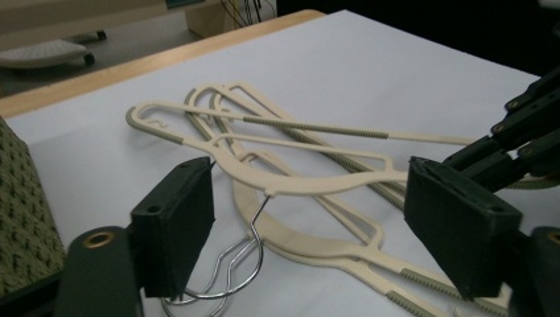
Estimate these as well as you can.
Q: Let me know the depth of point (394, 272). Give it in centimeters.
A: 21.7 centimeters
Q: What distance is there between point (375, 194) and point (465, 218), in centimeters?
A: 20.6 centimeters
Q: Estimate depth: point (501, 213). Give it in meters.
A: 0.063 meters
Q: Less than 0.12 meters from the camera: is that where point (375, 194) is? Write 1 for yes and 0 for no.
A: 0
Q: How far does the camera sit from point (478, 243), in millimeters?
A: 67 millimeters
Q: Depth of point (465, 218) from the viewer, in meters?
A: 0.070 meters
